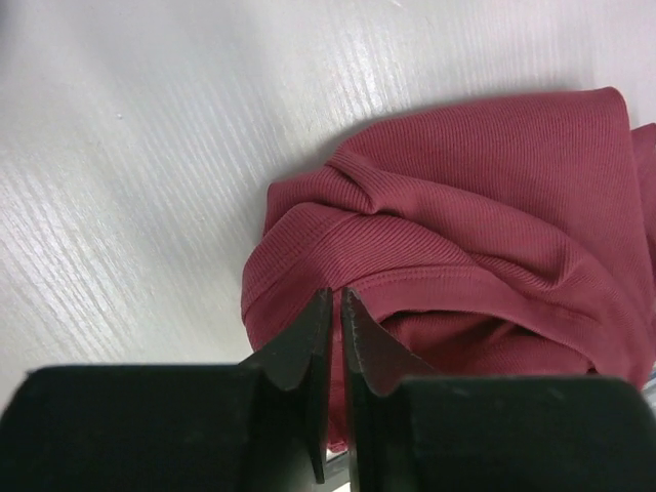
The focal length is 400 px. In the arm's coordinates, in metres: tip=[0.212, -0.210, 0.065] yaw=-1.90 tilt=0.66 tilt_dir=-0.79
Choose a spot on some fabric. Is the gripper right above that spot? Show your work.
Fabric: pixel (488, 226)
Where the gripper would land: (325, 285)
Gap right in the picture ≈ 0.080 m
Gap up in the picture ≈ 0.017 m
Picture right, in the arm's axes = (cos(yaw), sin(yaw)) = (cos(-1.90), sin(-1.90)) = (-0.323, -0.946)
Picture up, in the arm's axes = (-sin(yaw), cos(yaw)) = (0.946, -0.323)
Move = gap right * picture right + gap up * picture up = 0.080 * (-0.323, -0.946) + 0.017 * (0.946, -0.323) = (-0.010, -0.081) m
New position = tip + move = (0.212, -0.210) + (-0.010, -0.081) = (0.202, -0.291) m
Distance to move = sqrt((-0.010)^2 + (-0.081)^2) = 0.082 m
Lined up (within 0.02 m)? 0.082 >= 0.02, so no
